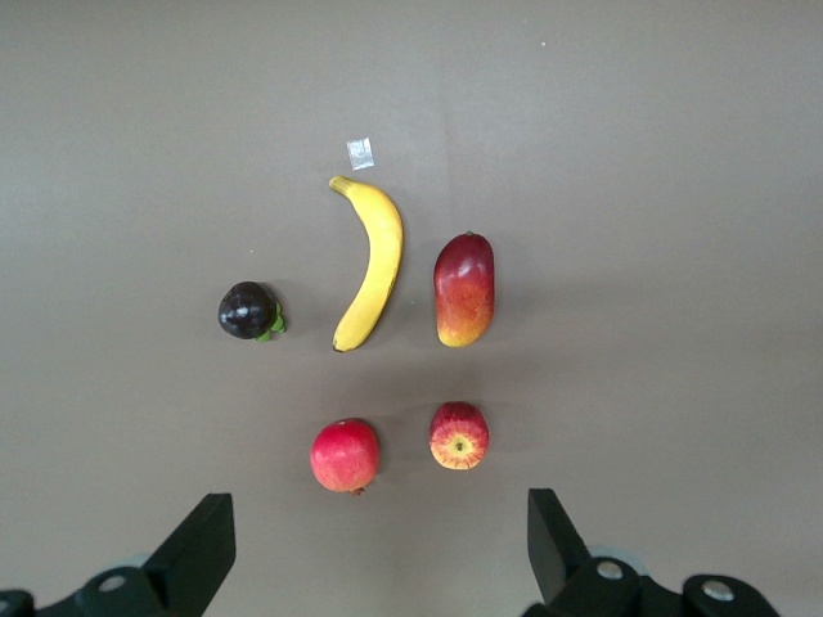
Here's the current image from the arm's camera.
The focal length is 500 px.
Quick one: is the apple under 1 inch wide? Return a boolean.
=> false
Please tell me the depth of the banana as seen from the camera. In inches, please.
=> 20.6 inches
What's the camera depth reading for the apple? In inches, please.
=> 21.3 inches
